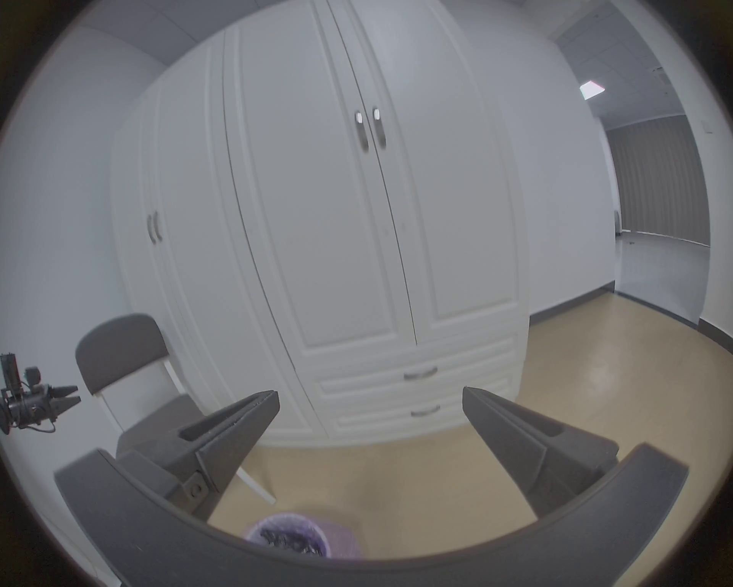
What's the distance from my viewpoint to the spot at (387, 237)?
A. 32.8 cm
B. 49.3 cm
B. 49.3 cm
Please tell me the depth of the spot at (340, 404) as seen from the camera.
A. 41.1 cm
B. 64.3 cm
B. 64.3 cm
Say the depth of the spot at (314, 241).
A. 9.0 cm
B. 28.2 cm
C. 16.0 cm
D. 49.8 cm
D. 49.8 cm
how far the spot at (314, 241) from the spot at (531, 310)
A. 78.9 cm
B. 43.4 cm
C. 260.9 cm
D. 143.4 cm
D. 143.4 cm
Camera distance of the spot at (310, 329)?
A. 29.0 cm
B. 56.7 cm
B. 56.7 cm
How much is the distance from the spot at (340, 404) to the spot at (310, 329)?
A. 5.9 cm
B. 10.2 cm
C. 17.6 cm
D. 30.3 cm
D. 30.3 cm
